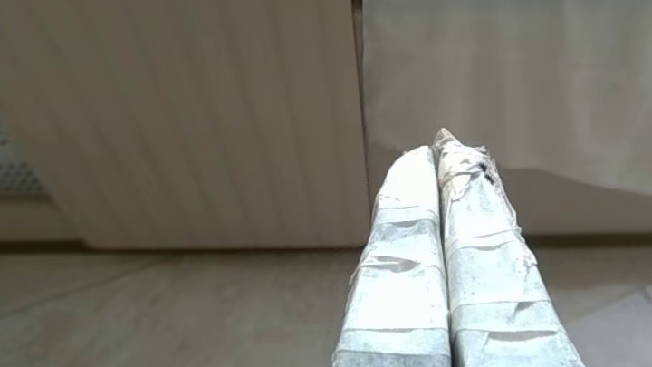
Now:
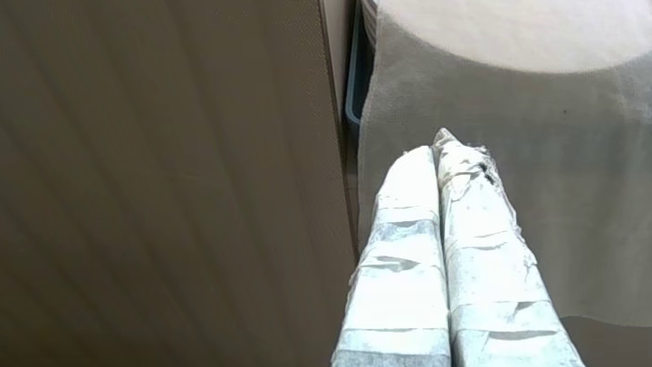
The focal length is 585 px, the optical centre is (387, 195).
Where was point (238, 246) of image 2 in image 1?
[269, 80]
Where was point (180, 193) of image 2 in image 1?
[228, 27]
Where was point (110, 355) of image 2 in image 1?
[155, 207]
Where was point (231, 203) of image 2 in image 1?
[266, 35]
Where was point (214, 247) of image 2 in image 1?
[250, 82]
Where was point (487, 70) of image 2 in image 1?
out of view
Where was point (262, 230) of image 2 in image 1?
[288, 63]
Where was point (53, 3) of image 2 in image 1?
out of view
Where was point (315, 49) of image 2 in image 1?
out of view
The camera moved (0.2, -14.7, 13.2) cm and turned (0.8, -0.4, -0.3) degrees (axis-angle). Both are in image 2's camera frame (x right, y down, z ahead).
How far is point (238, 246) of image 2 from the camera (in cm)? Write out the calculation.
Same point in image 1: (269, 80)
Lens distortion: small
Without the rotation = (269, 80) rotated by (-0.8, 0.4, 0.3) degrees = (274, 88)
Shift in y = 88 - 246 = -158 px
Pixels from centre = 88 - 195 = -107 px
Depth = (focal length * move down - pixels from centre * move ahead) / shift = (585 * (-14.7) - (-107) * 13.2) / (-158) = (-8599.5 - (-1412.4)) / (-158) = -7187.1 / (-158) = 45.5 cm
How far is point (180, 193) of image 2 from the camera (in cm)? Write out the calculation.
Same point in image 1: (228, 27)
Lens distortion: small
Without the rotation = (228, 27) rotated by (-0.8, 0.4, 0.3) degrees = (234, 35)
Shift in y = 35 - 193 = -158 px
Pixels from centre = 35 - 195 = -160 px
Depth = (focal length * move down - pixels from centre * move ahead) / shift = (585 * (-14.7) - (-160) * 13.2) / (-158) = (-8599.5 - (-2112)) / (-158) = -6487.5 / (-158) = 41.1 cm
